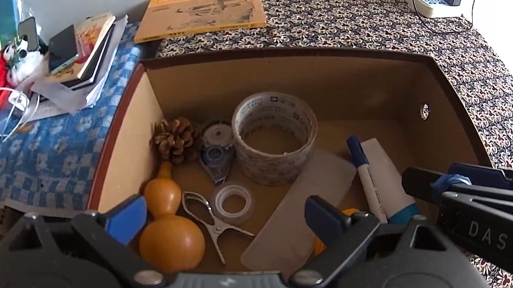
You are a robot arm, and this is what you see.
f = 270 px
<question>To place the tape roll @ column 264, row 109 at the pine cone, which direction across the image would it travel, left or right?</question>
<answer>Left.</answer>
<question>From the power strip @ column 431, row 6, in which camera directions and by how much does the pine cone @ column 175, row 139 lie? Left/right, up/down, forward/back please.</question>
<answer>Left: 20.4 inches / down: 11.7 inches / back: 6.2 inches.</answer>
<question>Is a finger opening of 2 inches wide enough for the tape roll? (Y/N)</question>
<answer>N.</answer>
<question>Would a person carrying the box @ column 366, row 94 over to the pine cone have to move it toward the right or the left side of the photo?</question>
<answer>Left.</answer>
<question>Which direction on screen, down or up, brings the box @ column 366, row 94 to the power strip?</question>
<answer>Up.</answer>
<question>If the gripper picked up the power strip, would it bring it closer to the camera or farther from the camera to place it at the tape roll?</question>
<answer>Closer.</answer>
